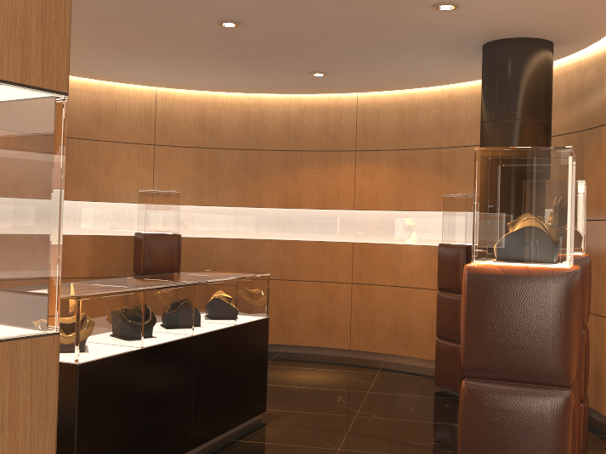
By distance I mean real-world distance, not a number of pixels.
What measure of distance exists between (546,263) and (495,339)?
1.25 ft

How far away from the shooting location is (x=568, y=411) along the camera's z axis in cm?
306

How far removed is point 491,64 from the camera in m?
6.57

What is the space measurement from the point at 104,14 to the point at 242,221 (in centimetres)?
405

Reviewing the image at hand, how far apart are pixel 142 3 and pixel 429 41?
2518mm

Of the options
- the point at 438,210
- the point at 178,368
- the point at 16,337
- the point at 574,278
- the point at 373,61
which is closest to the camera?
the point at 16,337

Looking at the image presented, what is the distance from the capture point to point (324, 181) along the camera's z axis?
958 centimetres

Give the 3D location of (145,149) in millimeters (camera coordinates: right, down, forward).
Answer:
(-1967, -968, 9412)

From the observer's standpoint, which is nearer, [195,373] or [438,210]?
[195,373]

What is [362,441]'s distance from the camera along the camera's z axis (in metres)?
5.80

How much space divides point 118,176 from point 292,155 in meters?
2.20

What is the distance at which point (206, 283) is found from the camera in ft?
17.8

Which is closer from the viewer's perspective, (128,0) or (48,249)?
(48,249)

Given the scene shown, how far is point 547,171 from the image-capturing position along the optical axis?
10.3ft

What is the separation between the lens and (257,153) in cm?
971

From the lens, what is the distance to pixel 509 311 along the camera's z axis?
10.3 feet

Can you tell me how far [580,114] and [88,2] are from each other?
446cm

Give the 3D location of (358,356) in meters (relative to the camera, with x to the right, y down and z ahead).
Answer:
(0.69, 1.63, 9.46)

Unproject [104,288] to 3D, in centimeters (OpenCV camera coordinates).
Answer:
(-120, 37, 455)

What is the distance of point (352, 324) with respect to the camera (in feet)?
31.0

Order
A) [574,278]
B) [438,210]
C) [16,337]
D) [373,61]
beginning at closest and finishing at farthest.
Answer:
1. [16,337]
2. [574,278]
3. [373,61]
4. [438,210]

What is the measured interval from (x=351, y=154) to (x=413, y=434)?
14.1 ft

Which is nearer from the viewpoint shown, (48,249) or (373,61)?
(48,249)
